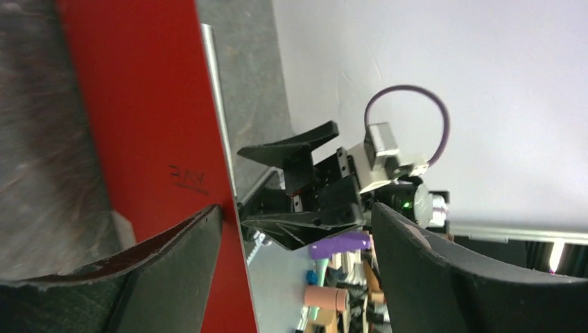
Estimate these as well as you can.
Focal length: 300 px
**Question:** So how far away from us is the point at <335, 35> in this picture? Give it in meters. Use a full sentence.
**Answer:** The point at <335, 35> sits 0.747 m from the camera.

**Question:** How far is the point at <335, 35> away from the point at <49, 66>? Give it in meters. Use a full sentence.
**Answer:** As the crow flies, the point at <335, 35> to the point at <49, 66> is 0.625 m.

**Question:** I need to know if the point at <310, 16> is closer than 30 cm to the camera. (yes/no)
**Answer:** No.

